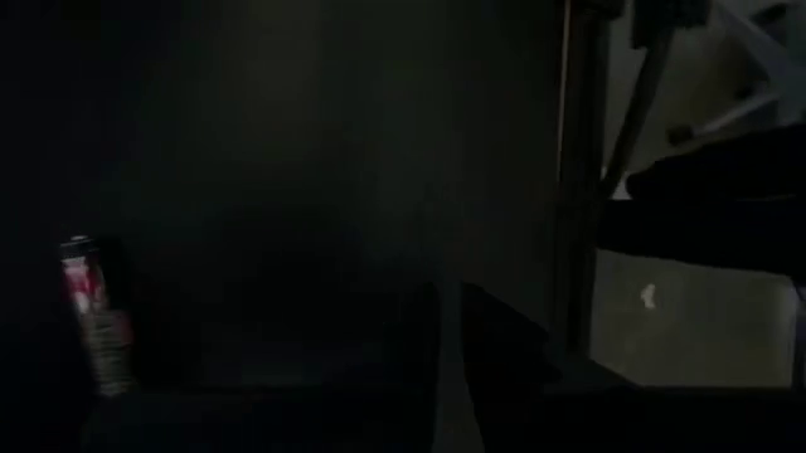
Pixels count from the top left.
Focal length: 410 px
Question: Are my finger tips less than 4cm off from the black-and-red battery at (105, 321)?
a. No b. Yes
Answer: a

